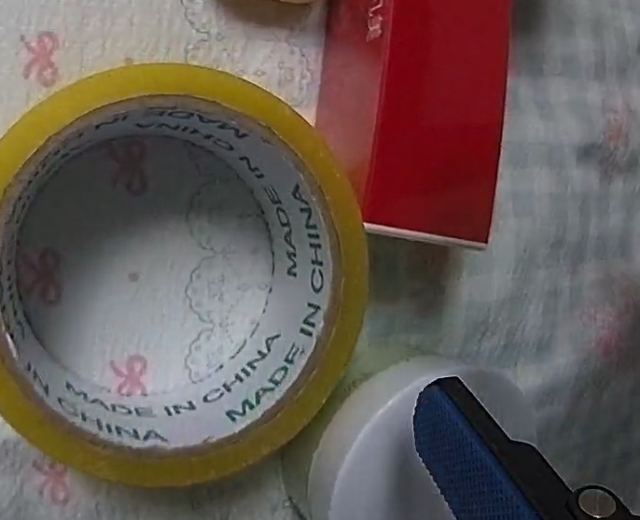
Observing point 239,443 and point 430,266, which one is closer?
point 239,443

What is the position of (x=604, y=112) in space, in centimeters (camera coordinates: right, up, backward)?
(12.2, 5.6, -21.3)

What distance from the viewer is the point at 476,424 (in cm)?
10.2

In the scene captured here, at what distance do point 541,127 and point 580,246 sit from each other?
49 mm

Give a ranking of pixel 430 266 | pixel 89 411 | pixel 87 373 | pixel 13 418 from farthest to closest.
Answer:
pixel 430 266, pixel 87 373, pixel 89 411, pixel 13 418

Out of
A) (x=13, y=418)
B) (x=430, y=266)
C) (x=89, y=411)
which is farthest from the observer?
(x=430, y=266)

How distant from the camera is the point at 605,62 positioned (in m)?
0.213

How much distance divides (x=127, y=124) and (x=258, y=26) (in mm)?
54

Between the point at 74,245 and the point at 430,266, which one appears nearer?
the point at 74,245

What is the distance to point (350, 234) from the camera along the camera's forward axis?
0.135 meters

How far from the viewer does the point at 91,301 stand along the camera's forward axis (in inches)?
5.76

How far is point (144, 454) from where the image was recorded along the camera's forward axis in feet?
0.390

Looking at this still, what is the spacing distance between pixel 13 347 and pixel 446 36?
0.422 feet

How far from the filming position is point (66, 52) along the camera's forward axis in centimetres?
13.6

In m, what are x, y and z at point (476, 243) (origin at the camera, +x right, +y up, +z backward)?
(0.043, 0.004, -0.152)

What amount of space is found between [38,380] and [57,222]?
4.6 centimetres

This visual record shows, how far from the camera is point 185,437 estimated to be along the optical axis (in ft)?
0.420

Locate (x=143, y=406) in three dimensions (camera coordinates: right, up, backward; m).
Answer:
(-0.046, -0.040, -0.146)

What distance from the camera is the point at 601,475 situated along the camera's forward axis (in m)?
0.235

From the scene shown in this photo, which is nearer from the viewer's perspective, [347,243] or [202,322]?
[347,243]

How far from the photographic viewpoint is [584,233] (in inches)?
8.36

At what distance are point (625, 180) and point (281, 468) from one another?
0.180m

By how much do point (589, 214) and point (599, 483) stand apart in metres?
0.125
